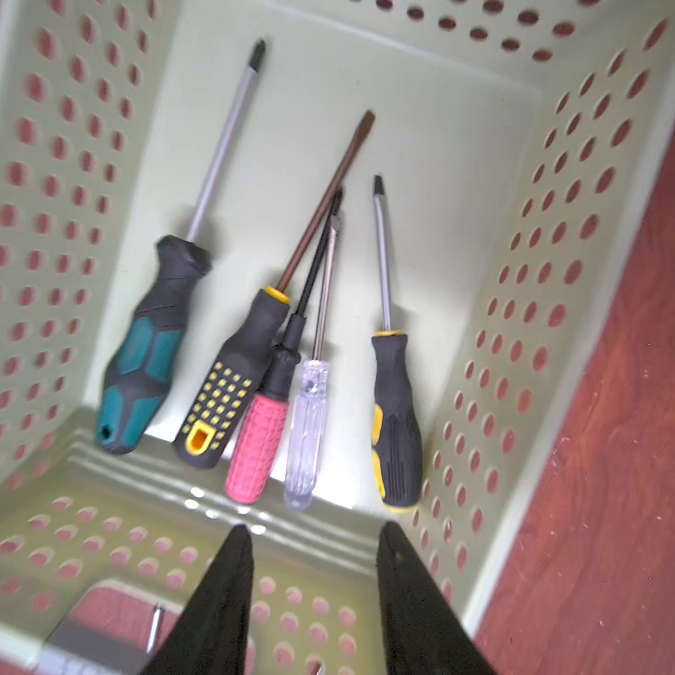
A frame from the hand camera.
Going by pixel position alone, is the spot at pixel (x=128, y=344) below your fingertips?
no
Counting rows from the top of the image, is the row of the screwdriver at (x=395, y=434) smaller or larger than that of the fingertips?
smaller
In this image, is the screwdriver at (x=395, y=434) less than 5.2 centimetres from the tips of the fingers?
no
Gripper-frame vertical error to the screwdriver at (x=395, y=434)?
down by 3.6 centimetres
